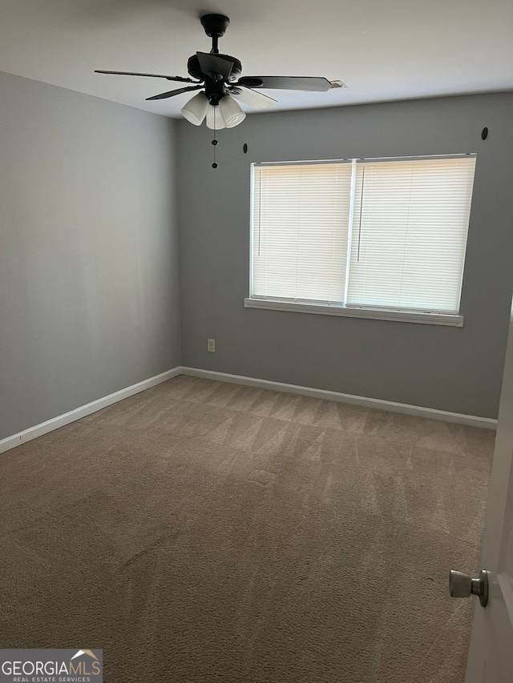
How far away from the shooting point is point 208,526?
2449 millimetres

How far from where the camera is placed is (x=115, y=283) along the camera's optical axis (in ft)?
12.9

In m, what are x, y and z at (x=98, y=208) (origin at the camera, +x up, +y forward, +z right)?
(1.04, 3.69, -1.23)

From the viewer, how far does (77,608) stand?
1.92 metres

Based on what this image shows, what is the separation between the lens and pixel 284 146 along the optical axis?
3.95 meters

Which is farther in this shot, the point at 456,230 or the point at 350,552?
the point at 456,230

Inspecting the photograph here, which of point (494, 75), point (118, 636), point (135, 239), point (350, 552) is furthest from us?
point (135, 239)

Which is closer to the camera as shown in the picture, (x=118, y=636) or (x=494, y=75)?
(x=118, y=636)

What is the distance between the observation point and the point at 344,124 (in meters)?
3.72

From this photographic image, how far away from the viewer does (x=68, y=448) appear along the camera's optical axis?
326cm

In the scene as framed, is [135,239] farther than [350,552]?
Yes

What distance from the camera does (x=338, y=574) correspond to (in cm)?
214

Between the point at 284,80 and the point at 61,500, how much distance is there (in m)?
2.46

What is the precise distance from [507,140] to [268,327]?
2325 millimetres

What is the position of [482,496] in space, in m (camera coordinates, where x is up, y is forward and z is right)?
(-0.91, 2.79, 1.33)

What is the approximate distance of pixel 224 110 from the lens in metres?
2.31

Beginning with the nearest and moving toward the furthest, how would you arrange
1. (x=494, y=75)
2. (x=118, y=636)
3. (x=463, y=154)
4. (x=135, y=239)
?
(x=118, y=636) < (x=494, y=75) < (x=463, y=154) < (x=135, y=239)

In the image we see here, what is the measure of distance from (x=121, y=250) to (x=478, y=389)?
10.1 ft

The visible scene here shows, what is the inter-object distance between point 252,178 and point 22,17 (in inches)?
90.0

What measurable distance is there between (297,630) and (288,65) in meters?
2.84

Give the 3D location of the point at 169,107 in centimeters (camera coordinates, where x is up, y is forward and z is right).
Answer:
(188, 380, -70)

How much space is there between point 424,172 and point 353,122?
2.25ft

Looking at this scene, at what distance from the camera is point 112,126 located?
3.70 meters
